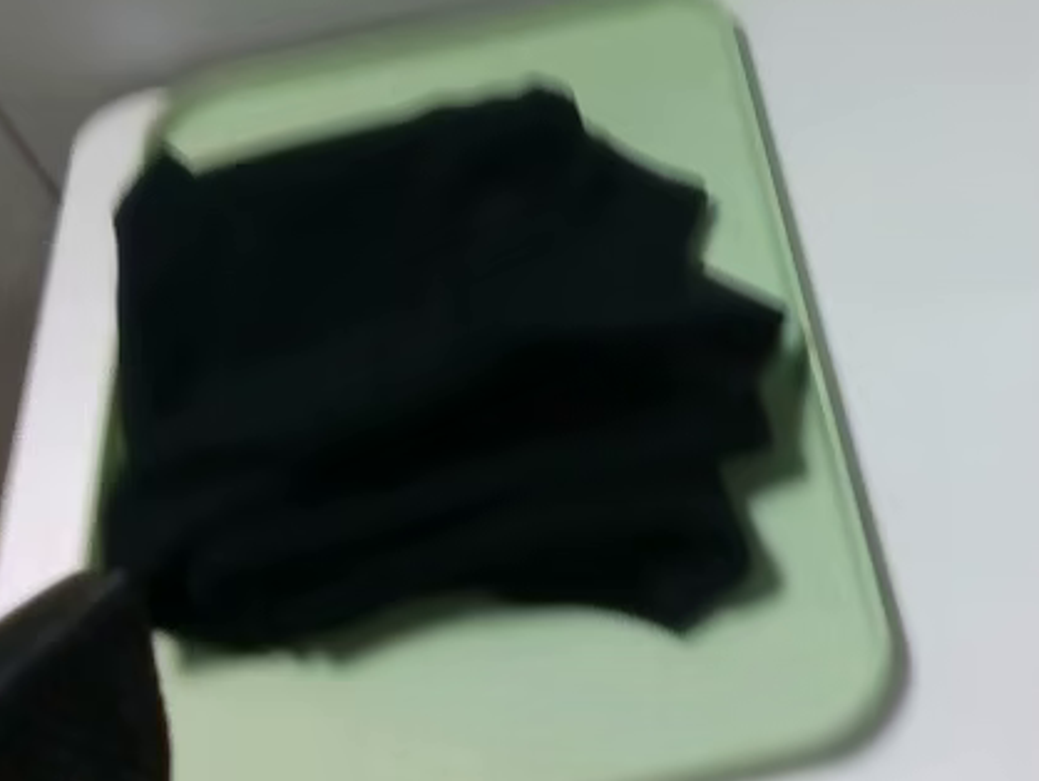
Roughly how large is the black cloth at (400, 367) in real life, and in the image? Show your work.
True span ≈ 21.6 cm
Edge pixels: (120, 380), (771, 352)
Apparent span = √((771 − 120)² + (380 − 352)²) = 652 px
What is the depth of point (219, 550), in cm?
44.7
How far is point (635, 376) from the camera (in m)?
0.469
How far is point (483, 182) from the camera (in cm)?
55.5
